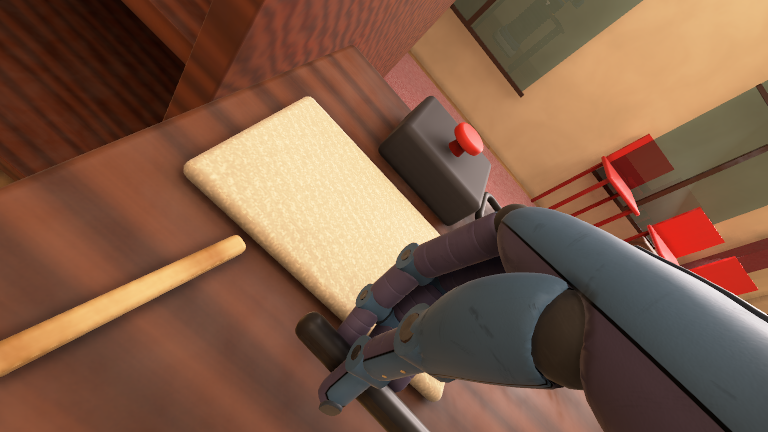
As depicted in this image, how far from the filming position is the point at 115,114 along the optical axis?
3.160ft

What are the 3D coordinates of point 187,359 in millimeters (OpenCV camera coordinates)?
(-98, 72, 176)

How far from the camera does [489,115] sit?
289.0cm

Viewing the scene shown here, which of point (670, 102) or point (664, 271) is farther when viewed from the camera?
point (670, 102)

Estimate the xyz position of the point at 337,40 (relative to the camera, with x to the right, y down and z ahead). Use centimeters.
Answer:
(-9.2, -34.9, 69.7)

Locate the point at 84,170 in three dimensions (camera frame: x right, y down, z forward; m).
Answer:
(-0.157, -0.024, 0.184)

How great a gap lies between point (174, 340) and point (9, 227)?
8.6cm

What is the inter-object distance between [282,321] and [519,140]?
9.939 feet

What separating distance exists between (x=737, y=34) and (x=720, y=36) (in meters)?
0.080

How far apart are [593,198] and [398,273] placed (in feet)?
10.854

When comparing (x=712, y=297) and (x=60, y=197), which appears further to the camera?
(x=60, y=197)

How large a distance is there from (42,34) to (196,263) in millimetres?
1210

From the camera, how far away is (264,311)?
0.698 ft

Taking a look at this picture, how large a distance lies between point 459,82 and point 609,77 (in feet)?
3.435

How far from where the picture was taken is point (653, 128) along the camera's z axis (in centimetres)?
253.6

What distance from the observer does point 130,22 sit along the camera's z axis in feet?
3.714

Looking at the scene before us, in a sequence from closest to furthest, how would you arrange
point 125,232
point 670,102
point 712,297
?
point 712,297
point 125,232
point 670,102

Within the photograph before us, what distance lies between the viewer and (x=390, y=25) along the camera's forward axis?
0.982 meters

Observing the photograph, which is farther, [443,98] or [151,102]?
[443,98]

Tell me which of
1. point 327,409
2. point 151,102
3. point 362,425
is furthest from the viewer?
point 151,102

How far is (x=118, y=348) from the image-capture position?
0.160m

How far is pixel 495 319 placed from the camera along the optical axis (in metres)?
0.086

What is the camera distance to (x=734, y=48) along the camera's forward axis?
84.94 inches
